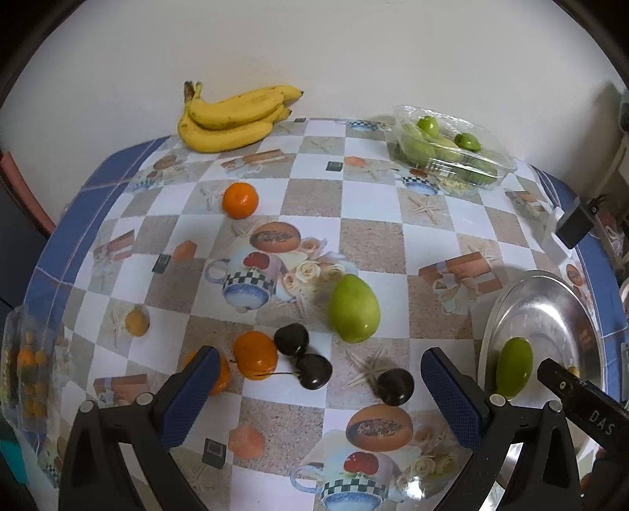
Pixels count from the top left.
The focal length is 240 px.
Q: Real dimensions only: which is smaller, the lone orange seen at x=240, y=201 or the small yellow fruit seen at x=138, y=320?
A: small yellow fruit
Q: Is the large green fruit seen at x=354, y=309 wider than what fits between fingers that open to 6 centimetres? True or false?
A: false
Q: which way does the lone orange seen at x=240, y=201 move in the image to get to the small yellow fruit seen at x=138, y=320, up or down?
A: down
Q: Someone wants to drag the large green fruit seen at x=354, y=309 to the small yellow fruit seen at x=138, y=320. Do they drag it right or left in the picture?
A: left
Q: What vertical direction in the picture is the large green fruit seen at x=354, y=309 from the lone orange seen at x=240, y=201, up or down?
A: down
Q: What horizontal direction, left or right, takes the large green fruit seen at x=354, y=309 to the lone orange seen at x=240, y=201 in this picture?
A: left
